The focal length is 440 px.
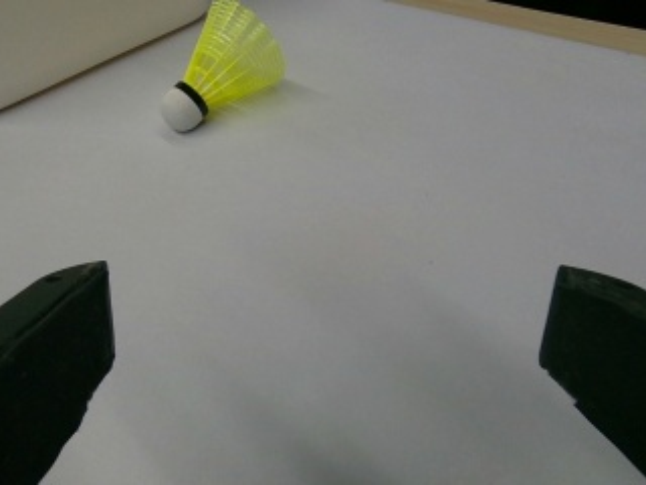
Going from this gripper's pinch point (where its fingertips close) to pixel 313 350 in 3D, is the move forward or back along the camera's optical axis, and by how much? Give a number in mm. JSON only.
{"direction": "forward", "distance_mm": 59}

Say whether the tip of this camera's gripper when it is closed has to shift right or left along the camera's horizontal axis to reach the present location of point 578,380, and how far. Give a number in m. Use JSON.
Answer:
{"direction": "right", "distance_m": 0.045}

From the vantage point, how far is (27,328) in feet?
0.185

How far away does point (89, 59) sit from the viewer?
0.332 metres

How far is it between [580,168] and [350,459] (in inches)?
7.35

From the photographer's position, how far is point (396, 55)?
332 millimetres

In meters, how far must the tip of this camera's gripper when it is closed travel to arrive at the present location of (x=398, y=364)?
0.072

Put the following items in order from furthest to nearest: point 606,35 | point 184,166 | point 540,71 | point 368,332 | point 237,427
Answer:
point 606,35, point 540,71, point 184,166, point 368,332, point 237,427

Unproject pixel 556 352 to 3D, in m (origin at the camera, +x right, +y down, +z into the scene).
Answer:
(0.041, 0.020, 0.082)

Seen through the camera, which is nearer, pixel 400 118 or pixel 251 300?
pixel 251 300

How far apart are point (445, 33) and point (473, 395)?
11.60 inches

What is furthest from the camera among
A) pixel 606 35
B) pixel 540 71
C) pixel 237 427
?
pixel 606 35

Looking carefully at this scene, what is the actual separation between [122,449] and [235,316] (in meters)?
0.064

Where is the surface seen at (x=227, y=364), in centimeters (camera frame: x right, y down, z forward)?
(-3.8, 4.8, 16.8)

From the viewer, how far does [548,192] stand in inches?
8.85

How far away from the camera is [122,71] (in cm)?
34.1

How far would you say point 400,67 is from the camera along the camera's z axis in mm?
319

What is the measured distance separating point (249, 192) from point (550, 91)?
20.0 centimetres

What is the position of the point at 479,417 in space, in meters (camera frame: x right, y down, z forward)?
(0.052, 0.059, 0.153)

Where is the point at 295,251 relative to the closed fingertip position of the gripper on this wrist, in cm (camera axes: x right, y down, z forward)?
(-1.1, -0.4, 9.3)

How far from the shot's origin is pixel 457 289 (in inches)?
7.42

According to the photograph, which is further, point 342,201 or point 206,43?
point 206,43

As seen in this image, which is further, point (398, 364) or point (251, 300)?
point (251, 300)

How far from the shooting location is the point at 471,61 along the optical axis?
31.9cm

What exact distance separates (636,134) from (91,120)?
1.099 feet

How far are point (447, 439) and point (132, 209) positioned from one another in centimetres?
18.6

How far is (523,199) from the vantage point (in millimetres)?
223
